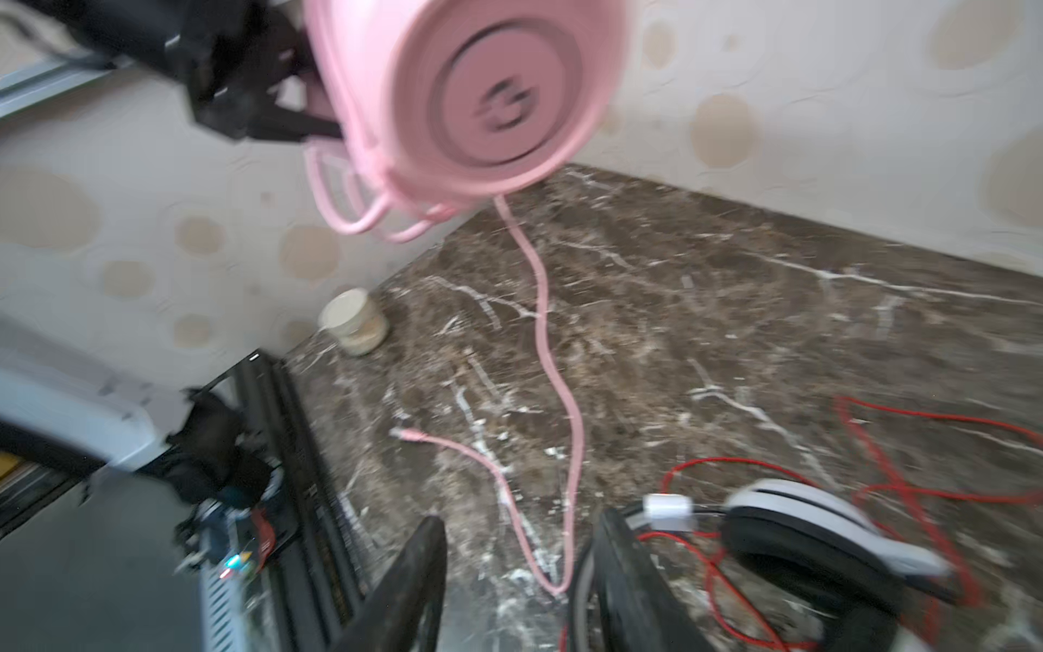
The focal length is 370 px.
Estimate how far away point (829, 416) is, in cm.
35.8
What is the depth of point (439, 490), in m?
0.420
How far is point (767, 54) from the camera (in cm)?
46.6
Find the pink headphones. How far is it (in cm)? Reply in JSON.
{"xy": [469, 91], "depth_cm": 11.9}
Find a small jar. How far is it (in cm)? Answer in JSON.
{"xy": [353, 320], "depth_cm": 56.0}
